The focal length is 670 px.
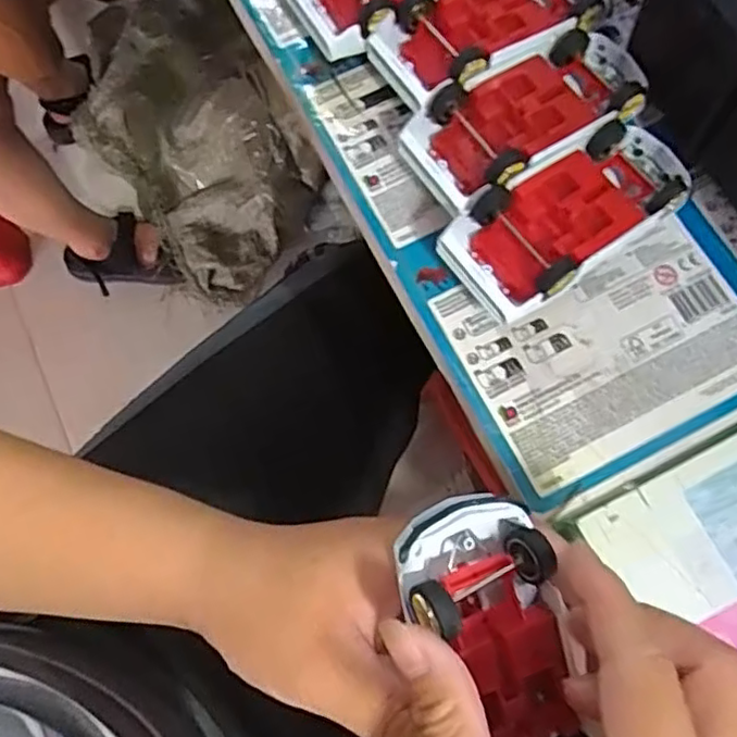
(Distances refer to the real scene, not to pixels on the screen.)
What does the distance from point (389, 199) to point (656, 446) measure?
0.179m

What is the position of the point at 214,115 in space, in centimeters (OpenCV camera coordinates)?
(-23.3, -38.2, 100.7)

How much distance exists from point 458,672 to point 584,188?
0.222 metres

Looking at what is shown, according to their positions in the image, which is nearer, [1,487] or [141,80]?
[1,487]

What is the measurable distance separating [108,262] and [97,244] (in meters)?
0.062

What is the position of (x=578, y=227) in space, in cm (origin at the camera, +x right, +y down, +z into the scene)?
(9.7, -6.5, 30.5)

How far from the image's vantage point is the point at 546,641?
0.232 metres

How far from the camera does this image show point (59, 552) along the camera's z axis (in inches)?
10.53

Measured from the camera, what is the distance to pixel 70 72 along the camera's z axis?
3.735ft

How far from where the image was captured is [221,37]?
3.505 ft

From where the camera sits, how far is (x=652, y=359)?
31.9cm

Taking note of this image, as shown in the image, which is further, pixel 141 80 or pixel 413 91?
pixel 141 80

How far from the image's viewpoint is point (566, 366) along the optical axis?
32.0 centimetres

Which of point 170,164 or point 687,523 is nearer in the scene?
point 687,523

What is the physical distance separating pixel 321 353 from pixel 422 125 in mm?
241

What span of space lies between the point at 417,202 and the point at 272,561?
0.650 feet

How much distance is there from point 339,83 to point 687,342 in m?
0.230

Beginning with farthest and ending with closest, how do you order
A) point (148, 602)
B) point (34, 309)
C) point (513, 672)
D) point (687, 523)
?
1. point (34, 309)
2. point (687, 523)
3. point (148, 602)
4. point (513, 672)

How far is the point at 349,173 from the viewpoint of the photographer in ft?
1.179

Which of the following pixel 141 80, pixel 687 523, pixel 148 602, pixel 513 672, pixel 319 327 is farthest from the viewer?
pixel 141 80

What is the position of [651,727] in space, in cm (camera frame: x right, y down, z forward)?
(7.1, 9.0, 16.7)

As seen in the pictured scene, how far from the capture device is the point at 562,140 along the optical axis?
317mm

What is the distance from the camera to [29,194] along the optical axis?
883mm
